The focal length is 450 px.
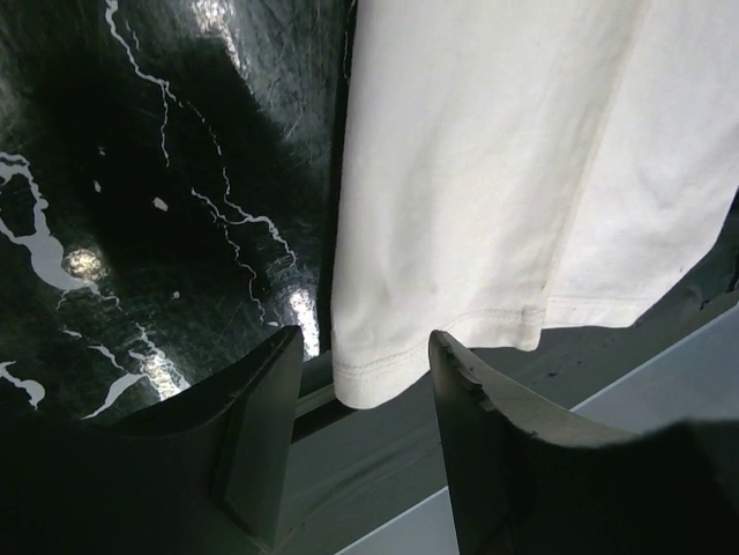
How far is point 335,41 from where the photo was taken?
12.0 cm

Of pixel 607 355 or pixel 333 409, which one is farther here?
pixel 607 355

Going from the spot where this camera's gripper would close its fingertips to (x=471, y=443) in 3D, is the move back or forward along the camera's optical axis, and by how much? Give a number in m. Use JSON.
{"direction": "back", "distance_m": 0.055}

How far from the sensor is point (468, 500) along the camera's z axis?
0.097 metres

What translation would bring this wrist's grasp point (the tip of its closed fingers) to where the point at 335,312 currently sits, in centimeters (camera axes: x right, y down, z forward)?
(-1.1, -0.8, 1.4)

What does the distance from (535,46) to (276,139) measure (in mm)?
90

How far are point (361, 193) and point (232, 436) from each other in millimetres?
87

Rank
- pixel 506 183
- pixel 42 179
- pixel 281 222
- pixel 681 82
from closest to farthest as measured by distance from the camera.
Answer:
pixel 42 179 < pixel 281 222 < pixel 506 183 < pixel 681 82

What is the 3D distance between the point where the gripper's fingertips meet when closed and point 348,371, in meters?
0.030

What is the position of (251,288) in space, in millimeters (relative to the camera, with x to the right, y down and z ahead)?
(-40, 2, 149)

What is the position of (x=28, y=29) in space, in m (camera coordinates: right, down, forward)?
(-0.070, -0.051, 0.091)

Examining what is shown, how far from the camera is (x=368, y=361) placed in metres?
0.176

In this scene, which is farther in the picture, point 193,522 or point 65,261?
point 65,261

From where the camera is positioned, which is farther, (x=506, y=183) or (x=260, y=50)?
(x=506, y=183)

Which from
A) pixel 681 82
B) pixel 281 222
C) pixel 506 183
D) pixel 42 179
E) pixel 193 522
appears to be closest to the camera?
pixel 193 522

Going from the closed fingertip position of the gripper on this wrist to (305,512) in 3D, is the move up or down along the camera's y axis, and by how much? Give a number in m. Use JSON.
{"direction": "down", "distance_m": 0.102}

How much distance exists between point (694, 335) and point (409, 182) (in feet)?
1.169

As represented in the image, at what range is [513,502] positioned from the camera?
0.068 meters

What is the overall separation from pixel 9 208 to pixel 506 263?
0.558 feet

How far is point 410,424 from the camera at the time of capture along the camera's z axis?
0.238 meters

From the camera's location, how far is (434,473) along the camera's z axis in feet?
0.922

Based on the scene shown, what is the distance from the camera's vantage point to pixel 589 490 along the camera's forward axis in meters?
0.050

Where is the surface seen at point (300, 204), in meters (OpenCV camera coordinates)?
(-0.022, -0.024, 0.141)

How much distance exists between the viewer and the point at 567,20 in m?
0.145

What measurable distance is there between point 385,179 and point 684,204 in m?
0.188

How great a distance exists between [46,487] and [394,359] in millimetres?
149

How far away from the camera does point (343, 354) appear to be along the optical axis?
171 mm
